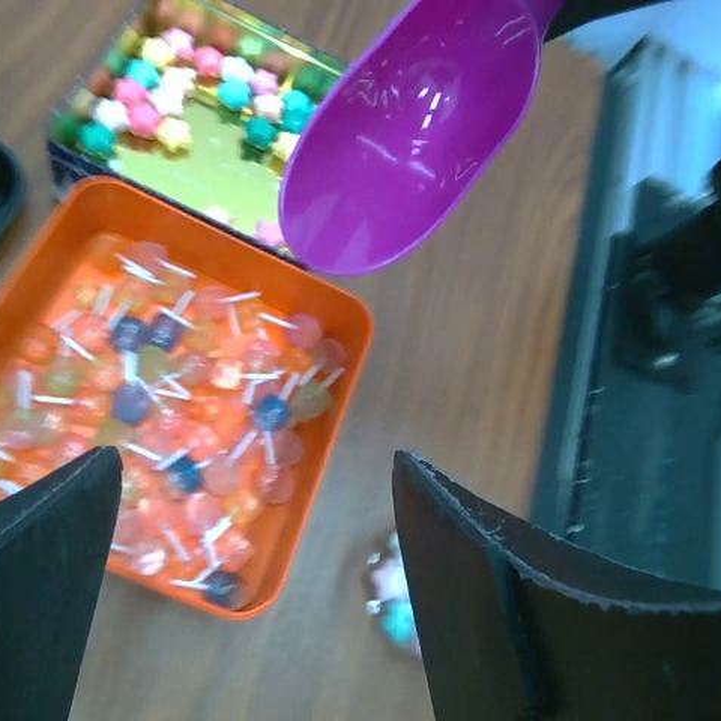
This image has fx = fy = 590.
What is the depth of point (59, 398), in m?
0.326
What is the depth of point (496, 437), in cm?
39.9
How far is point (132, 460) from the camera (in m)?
0.325
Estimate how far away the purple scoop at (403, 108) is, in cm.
20.3
